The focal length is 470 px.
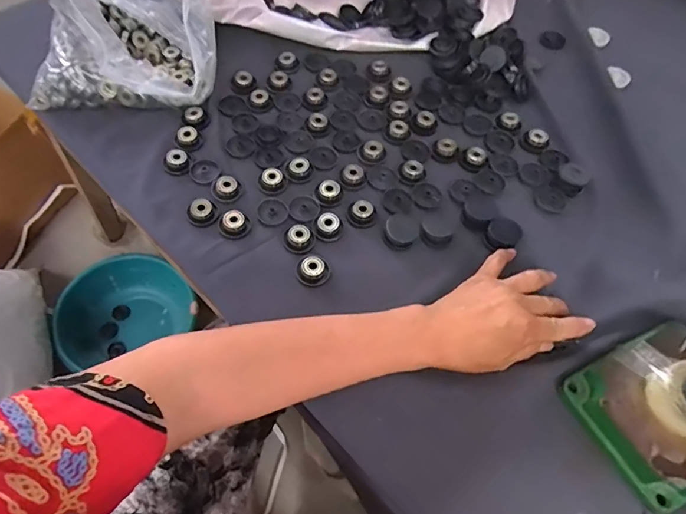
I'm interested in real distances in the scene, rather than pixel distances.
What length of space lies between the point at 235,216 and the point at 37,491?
315mm

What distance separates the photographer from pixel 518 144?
597 mm

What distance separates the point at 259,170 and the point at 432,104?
0.788 feet

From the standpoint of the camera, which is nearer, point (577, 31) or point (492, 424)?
point (492, 424)

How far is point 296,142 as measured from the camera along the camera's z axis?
0.555 meters

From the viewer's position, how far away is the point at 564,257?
526 mm

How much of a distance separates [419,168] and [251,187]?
0.188 m

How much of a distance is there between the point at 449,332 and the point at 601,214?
265 millimetres

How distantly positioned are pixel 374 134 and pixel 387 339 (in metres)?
0.290

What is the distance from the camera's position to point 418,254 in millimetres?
501

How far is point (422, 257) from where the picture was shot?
1.642ft

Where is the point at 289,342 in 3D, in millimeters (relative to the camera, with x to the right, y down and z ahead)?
(-41, 64, 347)

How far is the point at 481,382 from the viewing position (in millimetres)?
428

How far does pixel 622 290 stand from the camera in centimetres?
50.7

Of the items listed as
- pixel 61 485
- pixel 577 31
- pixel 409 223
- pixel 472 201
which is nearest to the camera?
pixel 61 485

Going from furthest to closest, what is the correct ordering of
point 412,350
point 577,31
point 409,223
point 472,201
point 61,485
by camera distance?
point 577,31 > point 472,201 > point 409,223 > point 412,350 > point 61,485

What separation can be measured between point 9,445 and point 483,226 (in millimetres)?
457

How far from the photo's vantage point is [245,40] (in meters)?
0.627

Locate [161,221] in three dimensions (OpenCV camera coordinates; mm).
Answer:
(-192, -37, 478)

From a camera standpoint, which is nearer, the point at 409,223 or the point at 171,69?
the point at 409,223

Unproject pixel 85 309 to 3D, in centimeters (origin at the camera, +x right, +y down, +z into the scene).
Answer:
(-51.0, 10.3, 87.3)

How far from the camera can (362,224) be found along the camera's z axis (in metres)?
0.509

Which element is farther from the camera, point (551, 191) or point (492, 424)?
point (551, 191)
